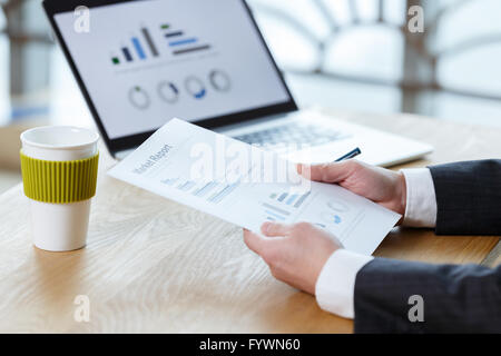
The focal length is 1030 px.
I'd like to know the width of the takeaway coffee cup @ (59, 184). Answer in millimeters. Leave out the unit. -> 75
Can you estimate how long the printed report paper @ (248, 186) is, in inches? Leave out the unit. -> 11.6
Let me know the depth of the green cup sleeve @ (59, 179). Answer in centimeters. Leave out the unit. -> 106.9
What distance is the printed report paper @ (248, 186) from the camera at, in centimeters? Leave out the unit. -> 112.5
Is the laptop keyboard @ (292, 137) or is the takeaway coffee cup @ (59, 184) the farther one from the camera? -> laptop keyboard
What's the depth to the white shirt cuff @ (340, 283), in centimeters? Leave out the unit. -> 101.9
